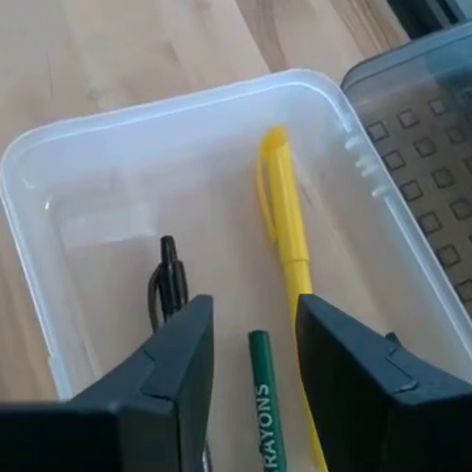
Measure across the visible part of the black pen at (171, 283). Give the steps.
Actual size ~ 1.5 cm
Opposite edges: (148, 283), (186, 283)
Size in the image = 186 - 148 = 38 px
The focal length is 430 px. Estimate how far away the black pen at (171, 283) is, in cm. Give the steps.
Distance = focal length * actual size / size in the image = 430 * 1.5 / 38 = 17.0 cm
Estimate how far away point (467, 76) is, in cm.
21.1
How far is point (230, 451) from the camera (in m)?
0.15
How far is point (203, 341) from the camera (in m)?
0.08
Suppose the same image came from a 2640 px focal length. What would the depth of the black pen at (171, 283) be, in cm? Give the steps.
Distance = focal length * actual size / size in the image = 2640 * 1.5 / 38 = 104.2 cm
